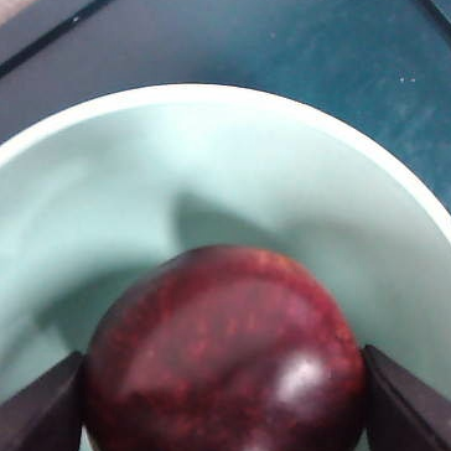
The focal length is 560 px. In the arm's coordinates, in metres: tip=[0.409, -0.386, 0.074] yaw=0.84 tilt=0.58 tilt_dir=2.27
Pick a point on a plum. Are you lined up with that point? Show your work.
Plum: at (223, 415)
Spot straight below the gripper: (230, 365)
Error right in the image ≈ -0.004 m
Error up in the image ≈ -0.008 m
Image right, in the arm's axes = (cos(yaw), sin(yaw)) = (cos(0.84), sin(0.84)) = (0.667, 0.745)
Image up, in the arm's axes = (-sin(yaw), cos(yaw)) = (-0.745, 0.667)
Move = error right × image right + error up × image up = -0.004 × (0.667, 0.745) + (-0.008) × (-0.745, 0.667) = (0.003, -0.008) m
Target = tip + move = (0.409, -0.386) + (0.003, -0.008) = (0.412, -0.394) m
Length of the move = √(0.003² + (-0.008)²) = 0.009 m
Lined up (within 0.02 m)? 0.009 < 0.02, so yes
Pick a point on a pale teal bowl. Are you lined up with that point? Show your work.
Pale teal bowl: at (192, 94)
Spot straight below the gripper: (230, 365)
Error right in the image ≈ -0.010 m
Error up in the image ≈ 0.053 m
Image right, in the arm's axes = (cos(yaw), sin(yaw)) = (cos(0.84), sin(0.84)) = (0.667, 0.745)
Image up, in the arm's axes = (-sin(yaw), cos(yaw)) = (-0.745, 0.667)
Move = error right × image right + error up × image up = -0.010 × (0.667, 0.745) + 0.053 × (-0.745, 0.667) = (-0.046, 0.028) m
Target = tip + move = (0.409, -0.386) + (-0.046, 0.028) = (0.363, -0.358) m
Length of the move = √((-0.046)² + 0.028²) = 0.054 m
Lined up (within 0.02 m)? 0.054 ≥ 0.02, so no
